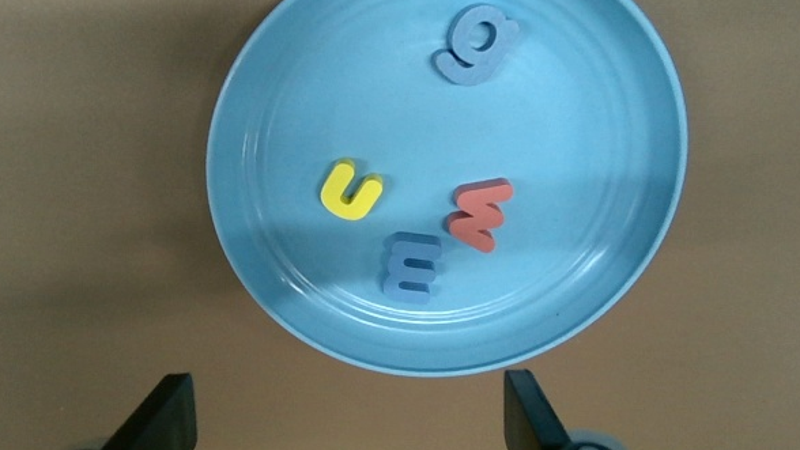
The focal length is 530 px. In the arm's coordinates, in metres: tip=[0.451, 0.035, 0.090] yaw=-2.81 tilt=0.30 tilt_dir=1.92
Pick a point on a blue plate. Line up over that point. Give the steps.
Blue plate: at (577, 120)
Going straight down, the gripper lands at: (358, 235)
Error right in the image ≈ 0.097 m
Error up in the image ≈ 0.054 m
Image right, in the arm's axes = (cos(yaw), sin(yaw)) = (cos(-2.81), sin(-2.81)) = (-0.946, -0.326)
Image up, in the arm's axes = (-sin(yaw), cos(yaw)) = (0.326, -0.946)
Move = error right × image right + error up × image up = 0.097 × (-0.946, -0.326) + 0.054 × (0.326, -0.946) = (-0.074, -0.083) m
Goal = tip + move = (0.451, 0.035) + (-0.074, -0.083) = (0.377, -0.048) m
Length of the move = √((-0.074)² + (-0.083)²) = 0.111 m
Lined up already (within 0.02 m)? 0.111 ≥ 0.02, so no
